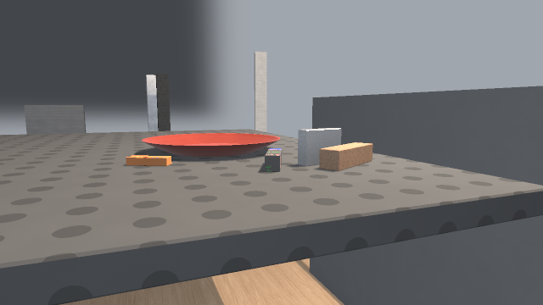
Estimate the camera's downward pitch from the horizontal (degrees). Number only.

8

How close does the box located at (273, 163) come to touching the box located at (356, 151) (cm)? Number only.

5.3

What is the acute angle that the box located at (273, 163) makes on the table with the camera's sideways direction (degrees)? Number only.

86

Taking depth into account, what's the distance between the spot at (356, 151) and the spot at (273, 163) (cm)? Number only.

12.9

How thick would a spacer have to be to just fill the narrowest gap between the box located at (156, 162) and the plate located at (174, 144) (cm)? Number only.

3.2

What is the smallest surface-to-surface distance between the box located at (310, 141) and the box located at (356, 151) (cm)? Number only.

0.7

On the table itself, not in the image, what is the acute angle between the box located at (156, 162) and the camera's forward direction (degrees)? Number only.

85

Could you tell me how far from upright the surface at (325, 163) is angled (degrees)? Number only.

0

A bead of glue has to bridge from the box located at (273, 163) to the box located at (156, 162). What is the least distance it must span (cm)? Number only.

14.2

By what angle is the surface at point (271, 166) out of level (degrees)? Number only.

89

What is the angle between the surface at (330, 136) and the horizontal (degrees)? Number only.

90

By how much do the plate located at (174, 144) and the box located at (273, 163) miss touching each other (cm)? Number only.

4.6

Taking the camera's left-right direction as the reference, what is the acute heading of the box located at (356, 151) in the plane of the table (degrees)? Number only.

51

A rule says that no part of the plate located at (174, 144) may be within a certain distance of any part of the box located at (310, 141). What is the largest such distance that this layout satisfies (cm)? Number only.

8.9

